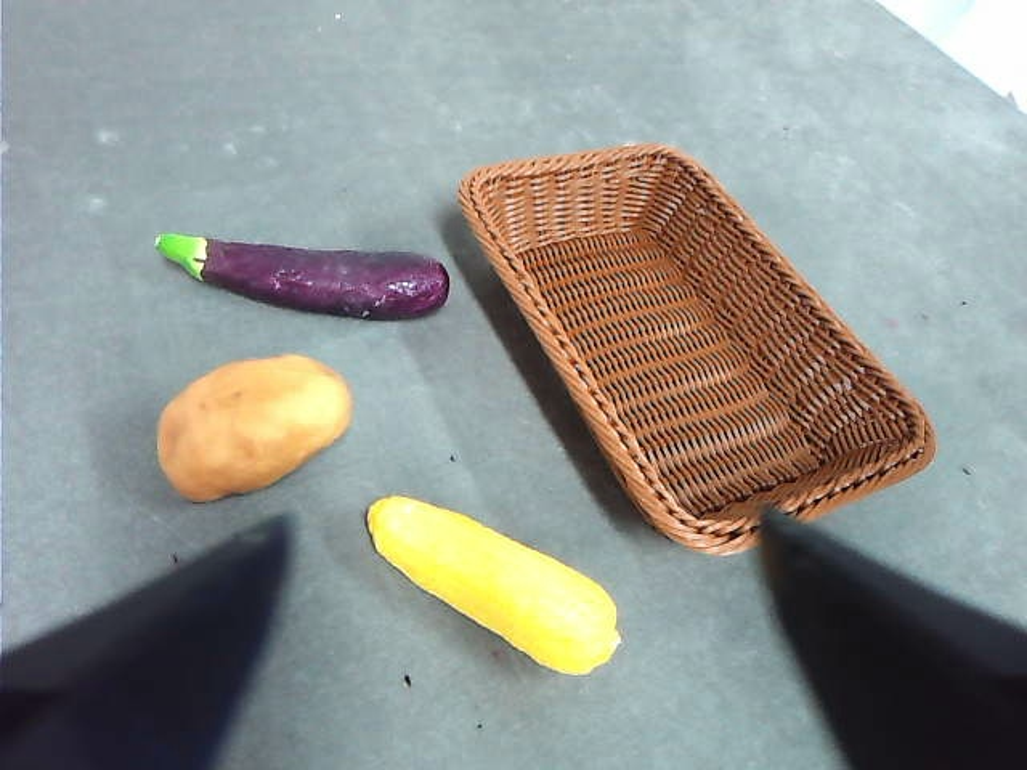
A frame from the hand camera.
For a 0.02 m opening, is the eggplant near (318, 278) narrow enough?

no

Looking at this photo, what's the depth of the eggplant near (318, 278)? Use a full sentence.

The eggplant near (318, 278) is at a depth of 0.44 m.

How big is the eggplant near (318, 278) along its longest side? Use a full sentence.

Measured end to end, the eggplant near (318, 278) is approximately 0.16 m.

